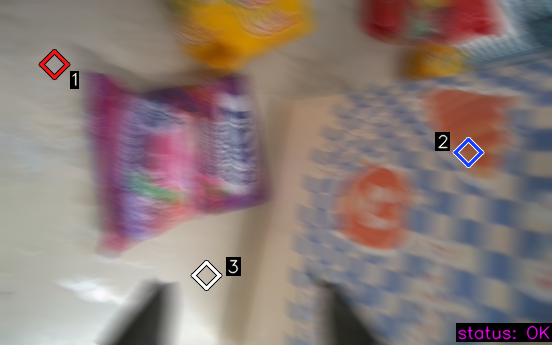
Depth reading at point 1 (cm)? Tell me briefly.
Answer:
The z-distance from the camera to point 1 is 19.4 cm.
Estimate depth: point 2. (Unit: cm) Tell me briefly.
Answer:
The depth of point 2 is 16.7 cm.
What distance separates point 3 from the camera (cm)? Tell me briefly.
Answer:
Measured from the camera, point 3 is 29.2 cm away.
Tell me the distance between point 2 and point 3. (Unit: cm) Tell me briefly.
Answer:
Measured point to point, point 2 and point 3 are 24.5 cm apart.
